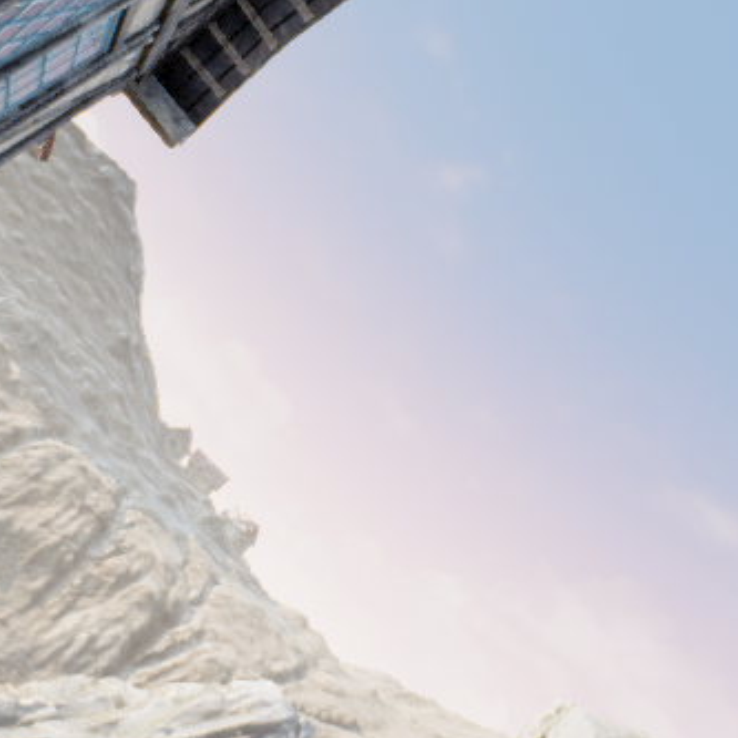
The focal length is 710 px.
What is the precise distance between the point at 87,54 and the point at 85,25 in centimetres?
69

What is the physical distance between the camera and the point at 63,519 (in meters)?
50.2

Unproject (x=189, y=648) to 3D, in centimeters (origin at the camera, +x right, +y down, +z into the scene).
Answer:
(-1217, 1859, 5049)

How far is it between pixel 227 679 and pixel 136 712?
1152 centimetres

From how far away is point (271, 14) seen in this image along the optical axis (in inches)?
236

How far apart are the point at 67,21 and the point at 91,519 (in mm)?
54049

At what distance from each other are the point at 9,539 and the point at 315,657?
113ft

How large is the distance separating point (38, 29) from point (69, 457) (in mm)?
58387

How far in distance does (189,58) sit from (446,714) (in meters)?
87.4

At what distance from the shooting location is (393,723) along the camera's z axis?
65664 millimetres

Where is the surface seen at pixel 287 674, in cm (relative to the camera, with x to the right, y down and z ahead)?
(-653, 2402, 5965)

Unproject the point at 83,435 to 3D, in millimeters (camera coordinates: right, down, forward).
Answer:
(-26502, 5741, 66988)

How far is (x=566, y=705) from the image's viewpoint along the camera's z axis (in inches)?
1457

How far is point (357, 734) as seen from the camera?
56.4 metres

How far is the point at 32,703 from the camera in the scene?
3632 centimetres

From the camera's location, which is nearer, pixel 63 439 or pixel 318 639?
pixel 63 439

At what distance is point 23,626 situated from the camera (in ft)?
135

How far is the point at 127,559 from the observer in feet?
173

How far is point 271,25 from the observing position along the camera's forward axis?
6026 mm
